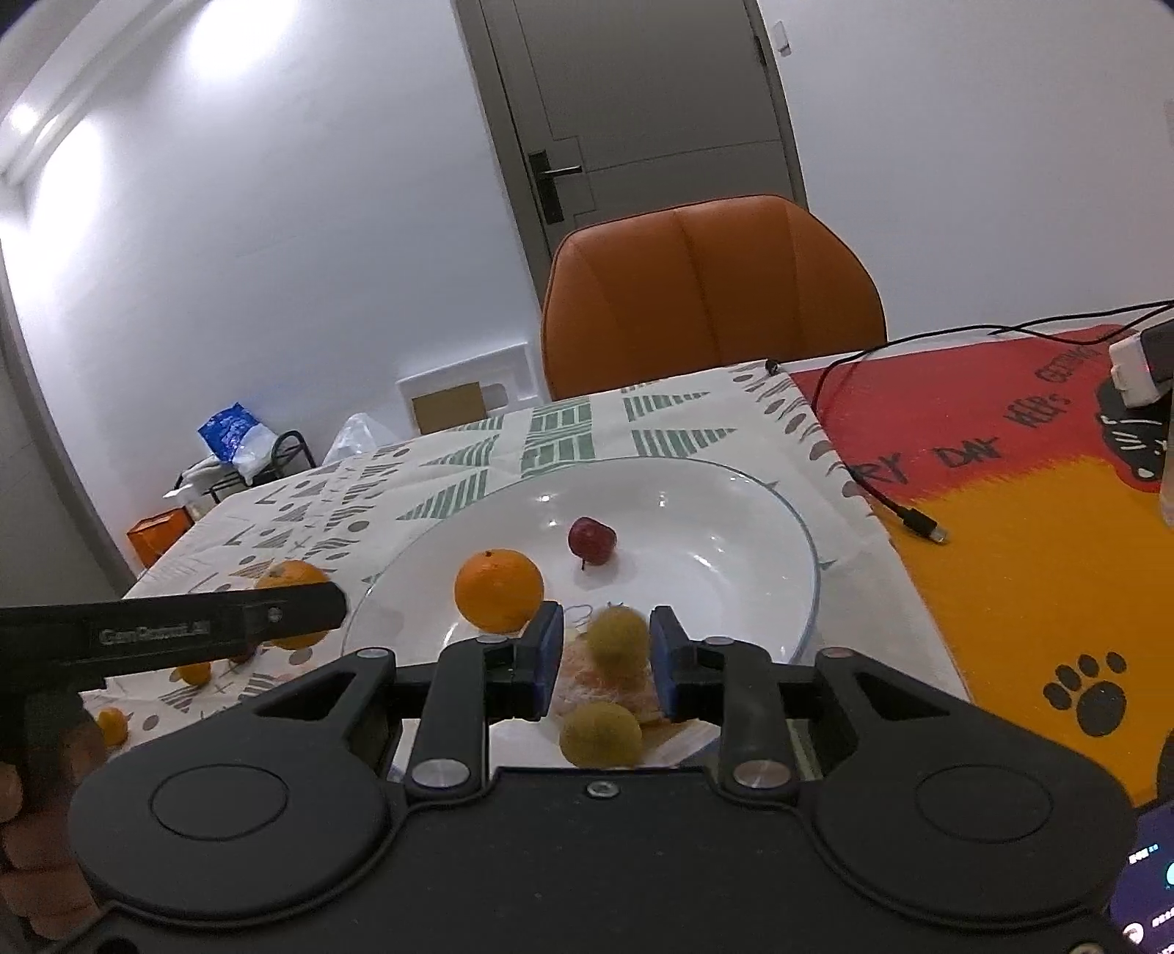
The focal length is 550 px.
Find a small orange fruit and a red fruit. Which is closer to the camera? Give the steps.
Small orange fruit: at (499, 584), depth ≈ 24.7 cm
Red fruit: at (593, 541), depth ≈ 28.0 cm
Depths: 24.7 < 28.0
Closer to the camera: small orange fruit
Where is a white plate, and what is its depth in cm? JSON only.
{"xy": [711, 544], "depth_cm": 26.1}
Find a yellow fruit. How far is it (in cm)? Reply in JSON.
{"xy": [601, 733], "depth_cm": 17.0}
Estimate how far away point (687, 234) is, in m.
0.75
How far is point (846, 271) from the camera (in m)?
0.67
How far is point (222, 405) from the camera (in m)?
1.80
